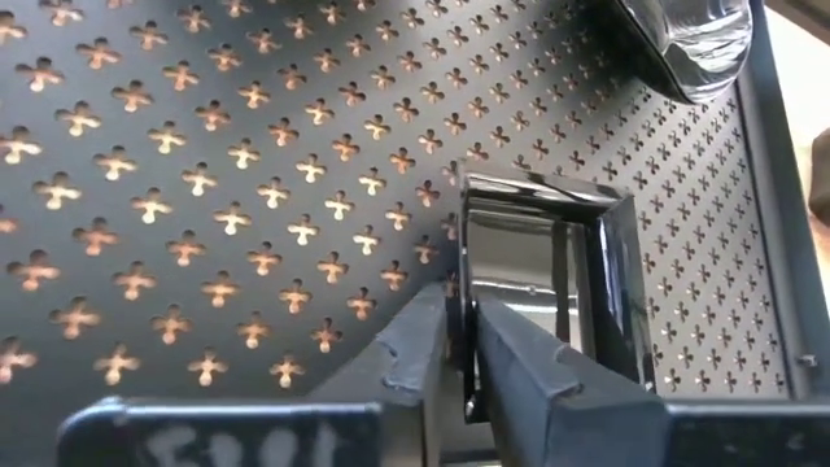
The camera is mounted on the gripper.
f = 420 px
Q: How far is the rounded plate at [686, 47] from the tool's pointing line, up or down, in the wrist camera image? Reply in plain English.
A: You need 2.7 inches up.
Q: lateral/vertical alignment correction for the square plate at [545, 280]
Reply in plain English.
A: 1.1 inches right and 0.0 inches up to line up with the square plate at [545, 280].
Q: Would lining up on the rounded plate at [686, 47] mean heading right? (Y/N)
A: Y
